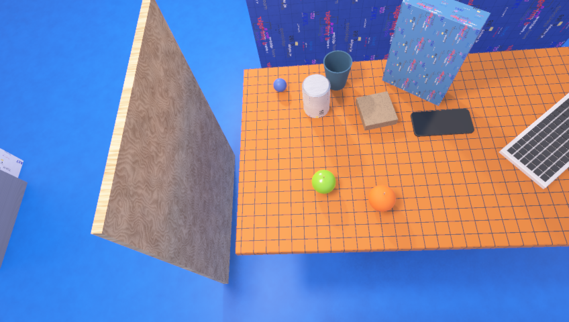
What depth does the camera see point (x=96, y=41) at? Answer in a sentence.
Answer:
The z-distance from the camera to point (x=96, y=41) is 82.3 in.
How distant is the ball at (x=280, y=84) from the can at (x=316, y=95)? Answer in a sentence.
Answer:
Measured in 3D, the distance from the can at (x=316, y=95) to the ball at (x=280, y=84) is 6.2 in.
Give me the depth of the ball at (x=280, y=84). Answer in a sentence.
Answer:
The z-distance from the camera to the ball at (x=280, y=84) is 39.7 in.
